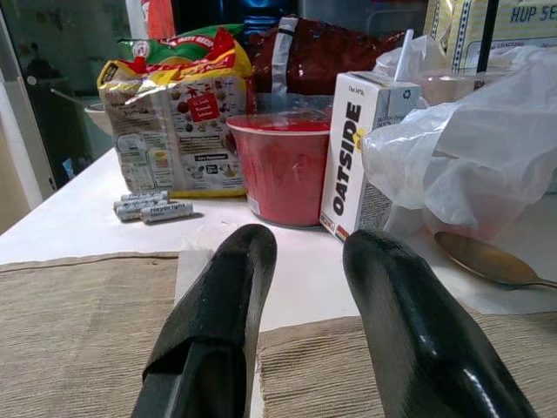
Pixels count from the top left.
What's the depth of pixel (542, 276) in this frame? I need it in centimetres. 22.7 cm
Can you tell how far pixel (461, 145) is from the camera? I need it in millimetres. 190 mm
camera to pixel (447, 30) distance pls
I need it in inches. 11.4 in
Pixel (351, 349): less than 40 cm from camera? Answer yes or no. yes
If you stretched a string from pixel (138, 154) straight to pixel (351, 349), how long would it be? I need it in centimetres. 29.6 cm
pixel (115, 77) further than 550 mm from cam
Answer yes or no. no
